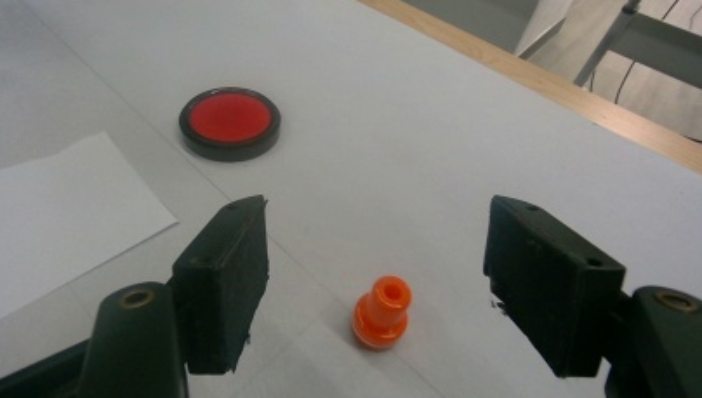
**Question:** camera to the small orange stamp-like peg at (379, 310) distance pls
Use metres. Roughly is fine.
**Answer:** 0.16

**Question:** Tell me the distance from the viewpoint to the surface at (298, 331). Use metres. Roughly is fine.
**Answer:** 0.19

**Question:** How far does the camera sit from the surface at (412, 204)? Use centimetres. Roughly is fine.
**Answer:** 25

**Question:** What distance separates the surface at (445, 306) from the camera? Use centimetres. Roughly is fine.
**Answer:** 21

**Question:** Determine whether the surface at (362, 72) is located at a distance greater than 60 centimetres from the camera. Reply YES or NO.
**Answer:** NO

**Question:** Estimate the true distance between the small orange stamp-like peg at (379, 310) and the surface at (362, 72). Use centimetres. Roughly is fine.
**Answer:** 25

